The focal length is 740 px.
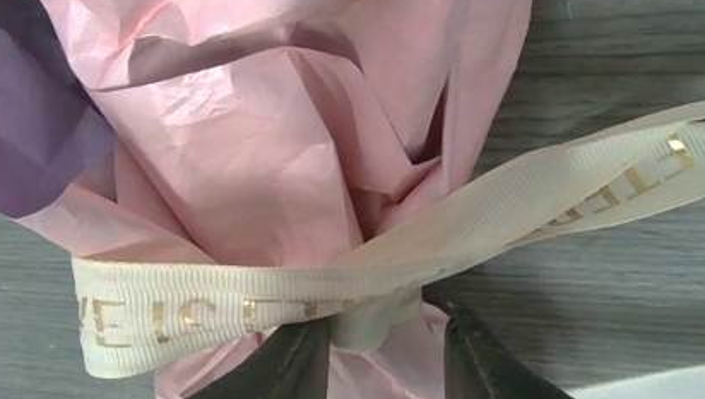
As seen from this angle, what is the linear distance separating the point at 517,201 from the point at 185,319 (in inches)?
2.68

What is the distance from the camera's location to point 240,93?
121 millimetres

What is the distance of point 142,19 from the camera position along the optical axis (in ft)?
0.39

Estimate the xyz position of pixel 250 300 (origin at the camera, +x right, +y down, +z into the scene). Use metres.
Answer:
(-0.016, 0.017, 0.121)

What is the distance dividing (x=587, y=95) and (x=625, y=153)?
1.4cm

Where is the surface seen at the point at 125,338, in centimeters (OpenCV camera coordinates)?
(-3.8, 2.3, 12.5)

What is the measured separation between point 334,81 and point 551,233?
0.213 ft

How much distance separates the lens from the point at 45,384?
248mm

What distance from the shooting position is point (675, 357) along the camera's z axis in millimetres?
169

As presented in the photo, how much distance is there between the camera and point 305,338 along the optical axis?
0.402ft

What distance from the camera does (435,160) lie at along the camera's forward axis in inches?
5.39

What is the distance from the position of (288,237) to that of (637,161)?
71 millimetres

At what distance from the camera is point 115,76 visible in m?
0.12

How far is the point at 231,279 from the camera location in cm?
11.8

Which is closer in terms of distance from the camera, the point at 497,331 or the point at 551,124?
the point at 551,124

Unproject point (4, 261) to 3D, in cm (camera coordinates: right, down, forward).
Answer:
(-10.3, 1.9, 22.5)

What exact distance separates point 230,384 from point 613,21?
3.82 inches

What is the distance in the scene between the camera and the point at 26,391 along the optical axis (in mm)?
252

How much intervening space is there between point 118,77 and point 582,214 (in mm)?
96
